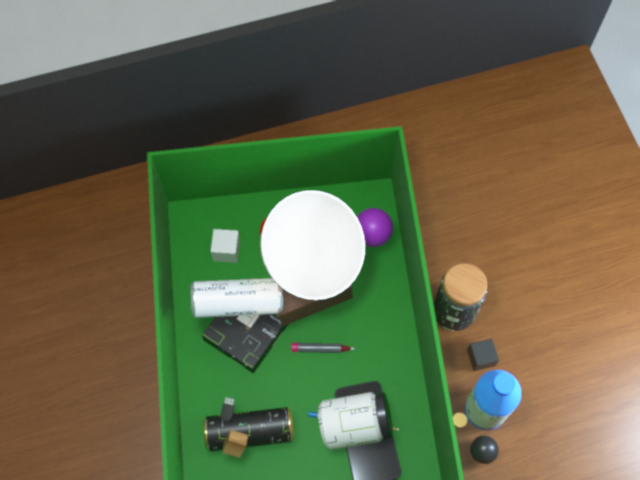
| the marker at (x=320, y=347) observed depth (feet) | 4.8 |
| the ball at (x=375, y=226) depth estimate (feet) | 4.8 |
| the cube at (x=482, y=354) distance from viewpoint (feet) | 4.7 |
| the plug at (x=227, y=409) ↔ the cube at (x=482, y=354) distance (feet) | 1.3 |
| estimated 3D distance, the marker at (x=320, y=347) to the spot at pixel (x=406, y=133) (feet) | 1.4 |
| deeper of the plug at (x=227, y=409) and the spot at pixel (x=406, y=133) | spot at pixel (x=406, y=133) |
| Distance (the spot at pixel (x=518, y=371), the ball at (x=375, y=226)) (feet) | 1.1 |
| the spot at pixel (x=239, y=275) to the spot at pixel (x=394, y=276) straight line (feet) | 0.8 |
